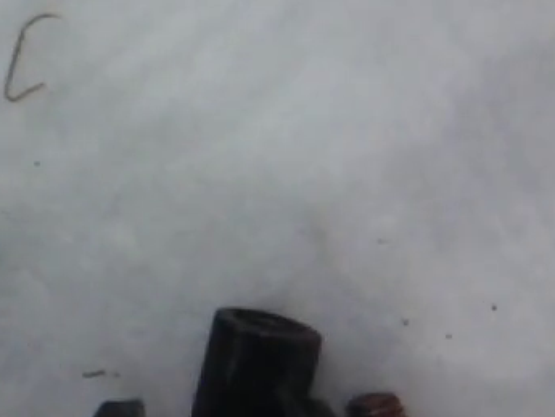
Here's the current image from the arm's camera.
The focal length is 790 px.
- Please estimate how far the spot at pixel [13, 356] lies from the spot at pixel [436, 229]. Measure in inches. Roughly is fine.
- 3 inches
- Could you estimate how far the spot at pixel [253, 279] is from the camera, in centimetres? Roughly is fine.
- 13 centimetres
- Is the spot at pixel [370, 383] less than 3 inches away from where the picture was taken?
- no
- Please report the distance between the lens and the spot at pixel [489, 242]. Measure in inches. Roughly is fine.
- 5 inches
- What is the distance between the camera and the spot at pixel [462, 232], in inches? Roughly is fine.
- 5 inches
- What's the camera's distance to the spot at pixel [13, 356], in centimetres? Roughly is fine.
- 14 centimetres
